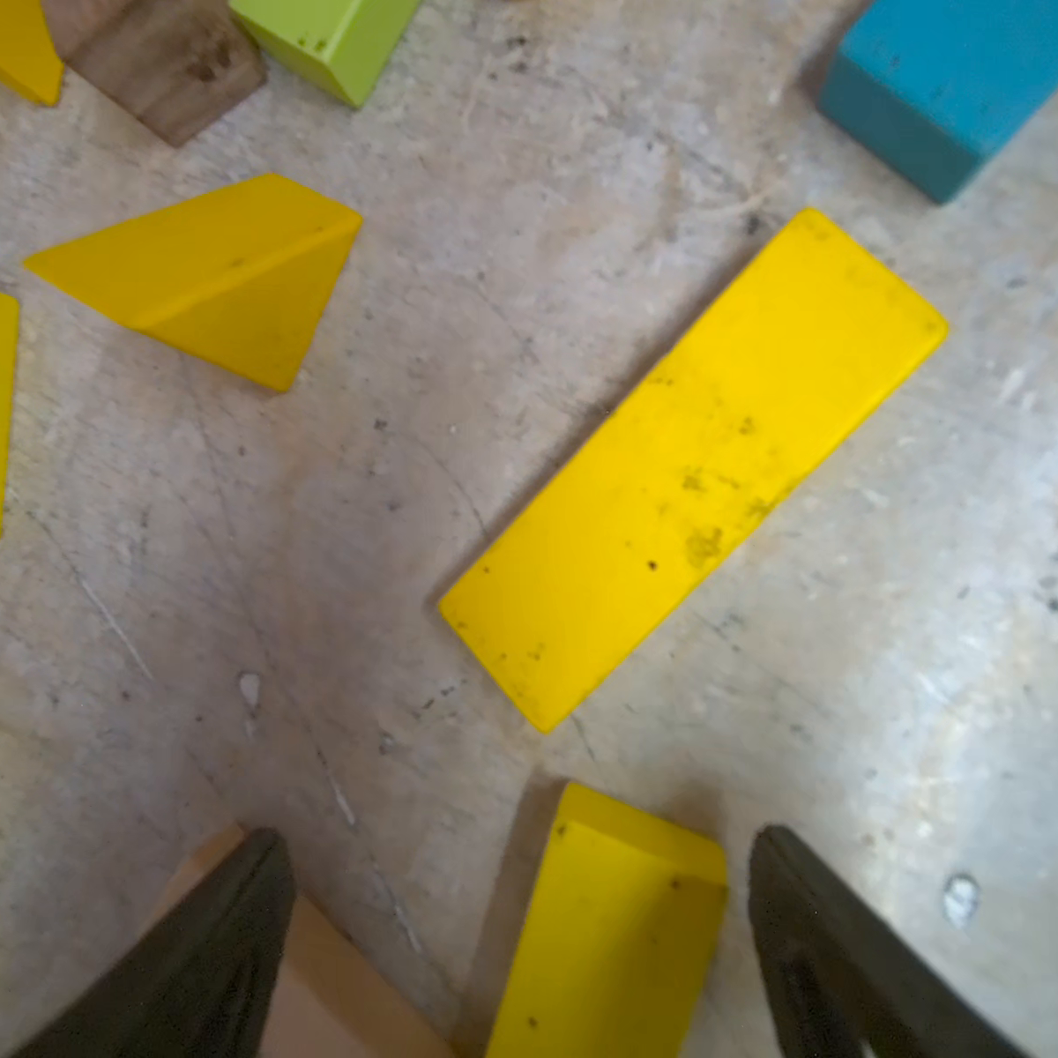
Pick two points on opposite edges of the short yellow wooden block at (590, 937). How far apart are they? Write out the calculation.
Physical size ≈ 3.0 cm
Edge pixels: (525, 918), (707, 973)
Apparent size = √((707 - 525)² + (973 - 918)²) = 190 px
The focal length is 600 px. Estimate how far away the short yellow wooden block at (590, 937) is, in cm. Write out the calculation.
Depth = focal length · physical size / apparent size = 600 · 3.0 / 190 = 9.5 cm
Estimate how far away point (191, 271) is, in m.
0.104
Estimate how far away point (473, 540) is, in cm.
12.2
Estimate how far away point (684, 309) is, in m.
0.112
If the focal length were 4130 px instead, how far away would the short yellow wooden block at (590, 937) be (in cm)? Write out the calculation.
Depth = focal length · physical size / apparent size = 4130 · 3.0 / 190 = 65.2 cm
